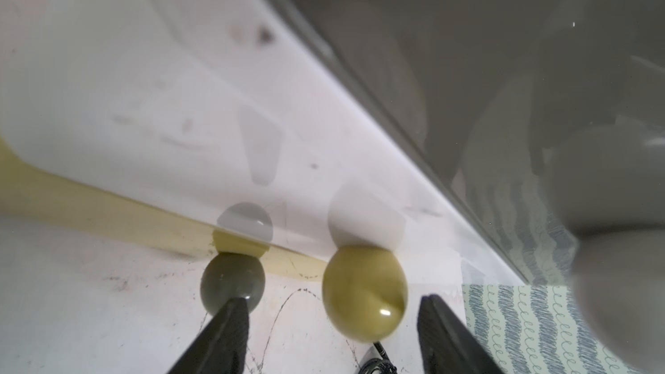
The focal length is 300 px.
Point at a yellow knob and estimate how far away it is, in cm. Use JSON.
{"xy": [364, 285], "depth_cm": 9.4}
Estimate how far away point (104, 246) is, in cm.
13.0
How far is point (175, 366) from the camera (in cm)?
6.7
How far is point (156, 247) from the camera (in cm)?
14.7
